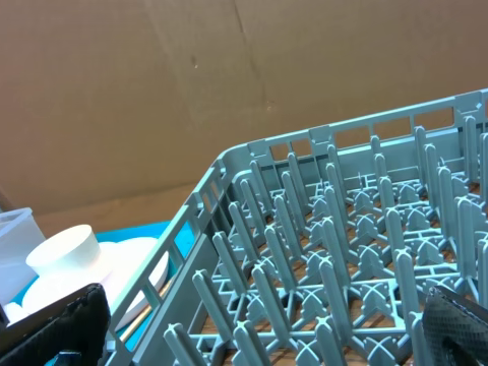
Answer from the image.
fingertip advance needed to reach the grey dish rack at (x=370, y=212): 28 cm
side shift to align with the grey dish rack at (x=370, y=212): right by 13 cm
